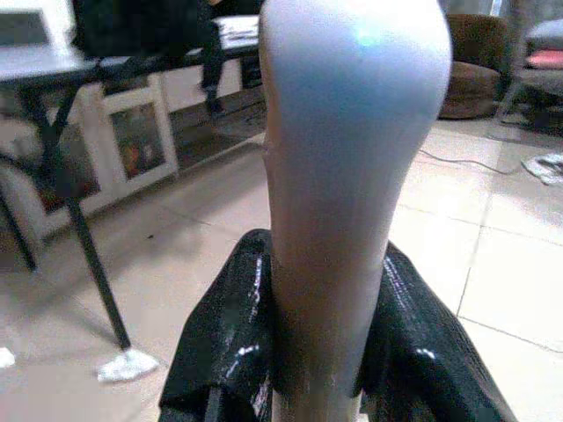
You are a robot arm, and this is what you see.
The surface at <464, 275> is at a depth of 1023 mm.
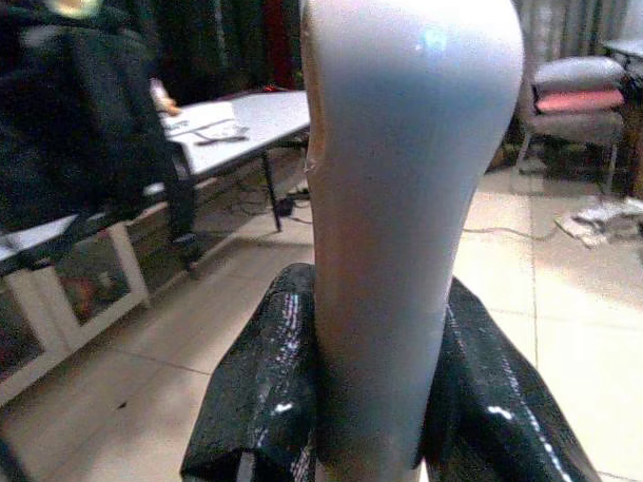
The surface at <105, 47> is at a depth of 510 mm.
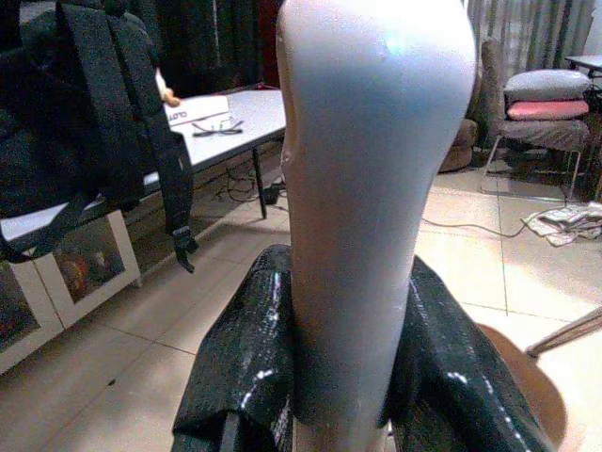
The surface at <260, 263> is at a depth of 98 mm.
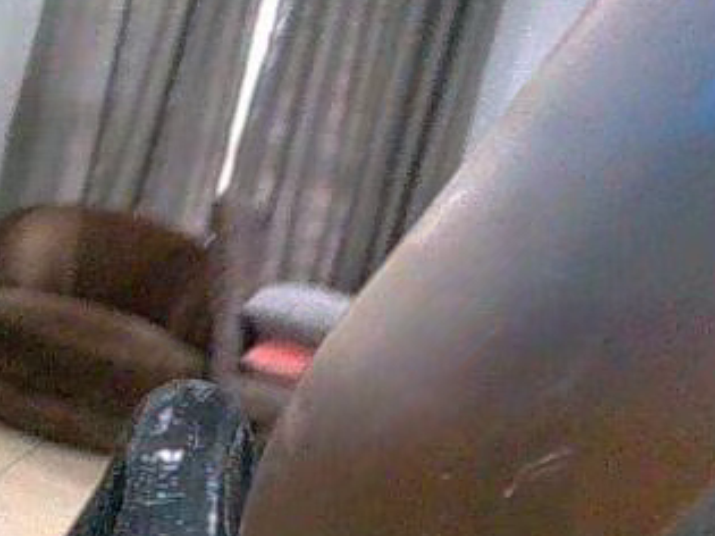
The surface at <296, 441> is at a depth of 59 mm.
